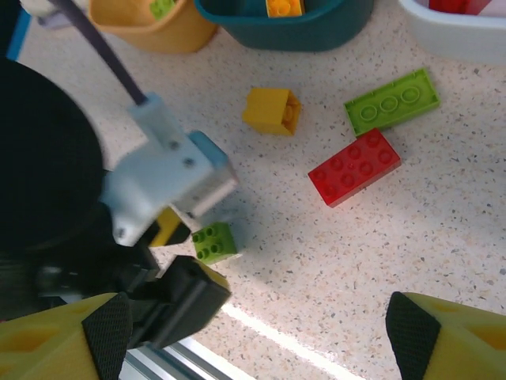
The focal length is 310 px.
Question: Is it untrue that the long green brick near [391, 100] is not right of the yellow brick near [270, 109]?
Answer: yes

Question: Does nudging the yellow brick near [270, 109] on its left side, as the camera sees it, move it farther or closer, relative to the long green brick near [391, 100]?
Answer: closer

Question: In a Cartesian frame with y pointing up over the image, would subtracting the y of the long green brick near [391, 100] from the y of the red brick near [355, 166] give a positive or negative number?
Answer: negative

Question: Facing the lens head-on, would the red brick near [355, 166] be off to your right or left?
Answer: left

